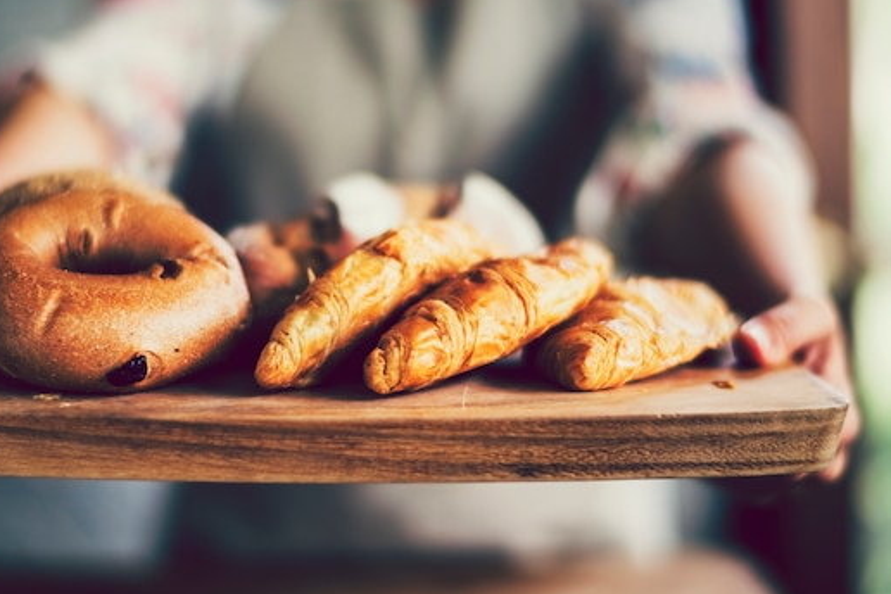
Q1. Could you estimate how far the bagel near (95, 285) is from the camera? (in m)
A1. 0.51 m

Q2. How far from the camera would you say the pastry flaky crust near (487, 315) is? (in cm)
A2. 51 cm

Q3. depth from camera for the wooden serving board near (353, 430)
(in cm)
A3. 48 cm

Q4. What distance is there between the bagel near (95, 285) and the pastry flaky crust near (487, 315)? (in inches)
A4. 6 in

